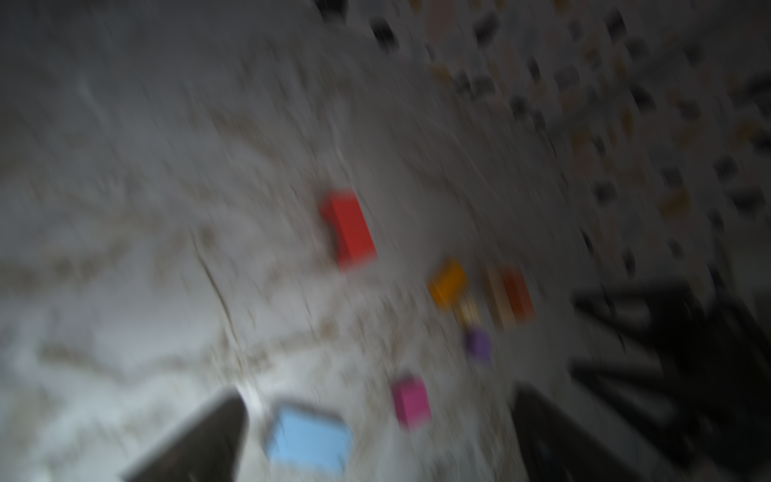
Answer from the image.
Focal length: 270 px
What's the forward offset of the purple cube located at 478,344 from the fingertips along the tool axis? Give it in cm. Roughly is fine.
18 centimetres
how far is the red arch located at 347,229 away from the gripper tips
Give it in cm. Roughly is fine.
18 centimetres
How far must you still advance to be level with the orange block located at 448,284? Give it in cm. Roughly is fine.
22 centimetres
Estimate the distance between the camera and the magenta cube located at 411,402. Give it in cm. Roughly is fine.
26 centimetres
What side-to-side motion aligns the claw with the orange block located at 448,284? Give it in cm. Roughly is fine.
8 centimetres right
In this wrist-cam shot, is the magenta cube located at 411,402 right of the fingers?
Yes
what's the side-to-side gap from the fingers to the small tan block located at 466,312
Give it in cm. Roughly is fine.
11 centimetres right
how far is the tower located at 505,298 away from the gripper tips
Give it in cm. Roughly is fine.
34 centimetres
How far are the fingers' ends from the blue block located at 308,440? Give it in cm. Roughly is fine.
14 centimetres
